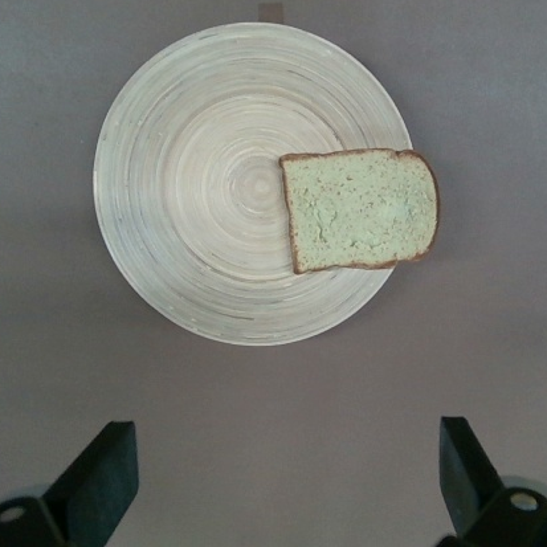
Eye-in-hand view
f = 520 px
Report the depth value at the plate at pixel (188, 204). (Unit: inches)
about 20.0 in

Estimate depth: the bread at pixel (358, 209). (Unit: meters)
about 0.474 m

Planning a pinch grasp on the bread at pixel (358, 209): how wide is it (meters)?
about 0.139 m

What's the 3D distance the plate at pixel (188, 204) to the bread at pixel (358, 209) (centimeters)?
about 16.8 cm

